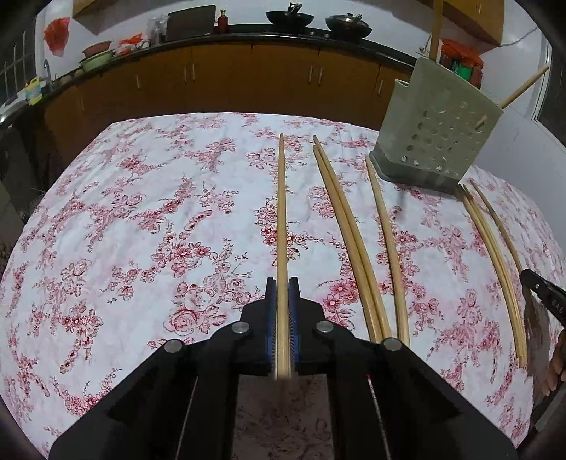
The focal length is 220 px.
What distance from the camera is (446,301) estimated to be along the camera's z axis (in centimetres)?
13.0

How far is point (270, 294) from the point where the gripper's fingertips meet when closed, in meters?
0.026

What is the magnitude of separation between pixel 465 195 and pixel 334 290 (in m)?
0.264

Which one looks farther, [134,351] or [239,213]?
[239,213]

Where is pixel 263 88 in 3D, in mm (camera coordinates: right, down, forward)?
(-112, -840, 1099)

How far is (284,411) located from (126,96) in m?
1.770

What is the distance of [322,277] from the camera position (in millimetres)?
138

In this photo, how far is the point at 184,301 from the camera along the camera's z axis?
0.117 m

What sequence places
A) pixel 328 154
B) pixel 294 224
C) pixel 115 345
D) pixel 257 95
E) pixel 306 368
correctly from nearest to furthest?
1. pixel 306 368
2. pixel 115 345
3. pixel 294 224
4. pixel 328 154
5. pixel 257 95

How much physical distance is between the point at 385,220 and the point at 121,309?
0.692 ft

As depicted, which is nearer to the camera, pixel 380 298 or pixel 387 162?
pixel 380 298

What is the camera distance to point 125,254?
0.130m

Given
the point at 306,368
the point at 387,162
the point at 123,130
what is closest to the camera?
the point at 306,368

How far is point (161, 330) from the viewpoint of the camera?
103 mm

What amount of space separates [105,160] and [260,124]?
0.215 meters

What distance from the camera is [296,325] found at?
8.2 centimetres

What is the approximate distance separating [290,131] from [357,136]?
9.7 cm

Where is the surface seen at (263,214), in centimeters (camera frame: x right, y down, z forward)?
(-1.4, -1.1, 16.7)

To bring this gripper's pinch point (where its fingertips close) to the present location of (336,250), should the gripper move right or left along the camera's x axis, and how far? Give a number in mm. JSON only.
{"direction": "right", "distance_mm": 39}

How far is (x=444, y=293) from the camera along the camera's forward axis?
134mm

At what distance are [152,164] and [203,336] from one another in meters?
0.187

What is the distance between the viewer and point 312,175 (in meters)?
0.206

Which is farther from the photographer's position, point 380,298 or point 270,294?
point 380,298

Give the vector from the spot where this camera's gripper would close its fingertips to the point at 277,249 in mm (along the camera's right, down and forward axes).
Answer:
(-3, -22, 16)

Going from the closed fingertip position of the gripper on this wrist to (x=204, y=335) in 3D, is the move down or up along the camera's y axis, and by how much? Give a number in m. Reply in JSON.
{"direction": "down", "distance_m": 0.024}

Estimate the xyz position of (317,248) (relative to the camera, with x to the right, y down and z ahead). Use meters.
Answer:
(0.025, 0.013, 0.153)

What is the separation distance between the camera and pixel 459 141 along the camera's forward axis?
6.52 inches
